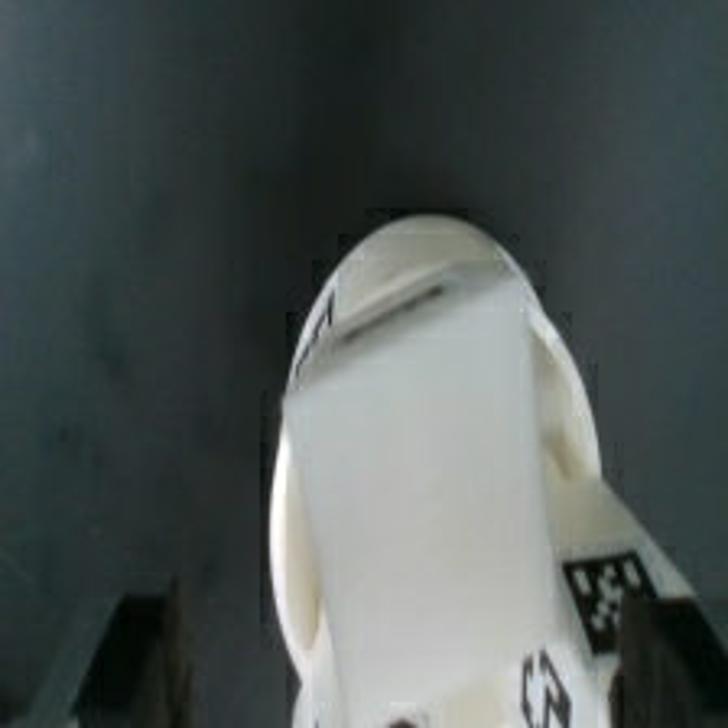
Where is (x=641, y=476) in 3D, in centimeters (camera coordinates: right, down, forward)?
(10.0, 2.4, 18.9)

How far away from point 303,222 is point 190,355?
48mm

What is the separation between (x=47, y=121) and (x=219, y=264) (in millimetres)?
56

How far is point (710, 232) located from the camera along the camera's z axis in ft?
0.557

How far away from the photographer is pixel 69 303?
0.170 metres

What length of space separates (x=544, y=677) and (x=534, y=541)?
63mm

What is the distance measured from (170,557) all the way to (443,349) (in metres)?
0.154

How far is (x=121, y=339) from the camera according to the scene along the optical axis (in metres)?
0.173

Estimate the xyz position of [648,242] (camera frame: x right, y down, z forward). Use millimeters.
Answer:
(92, -22, 170)

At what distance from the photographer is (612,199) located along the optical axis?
16.7 centimetres

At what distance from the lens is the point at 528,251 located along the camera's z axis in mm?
170

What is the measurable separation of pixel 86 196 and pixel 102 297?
1.9 cm

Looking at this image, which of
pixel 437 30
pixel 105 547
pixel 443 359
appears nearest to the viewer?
pixel 443 359

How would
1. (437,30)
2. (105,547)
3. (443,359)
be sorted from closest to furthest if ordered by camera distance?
(443,359), (437,30), (105,547)

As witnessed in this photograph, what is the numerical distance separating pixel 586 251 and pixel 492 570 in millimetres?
114

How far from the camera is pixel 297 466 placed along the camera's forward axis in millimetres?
72

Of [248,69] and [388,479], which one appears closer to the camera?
[388,479]

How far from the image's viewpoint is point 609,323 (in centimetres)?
17.6

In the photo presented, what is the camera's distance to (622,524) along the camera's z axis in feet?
0.455

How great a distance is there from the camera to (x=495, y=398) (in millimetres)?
72

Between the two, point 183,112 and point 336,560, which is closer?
point 336,560

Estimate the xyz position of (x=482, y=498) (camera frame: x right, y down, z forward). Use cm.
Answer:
(1.7, 1.2, 7.5)
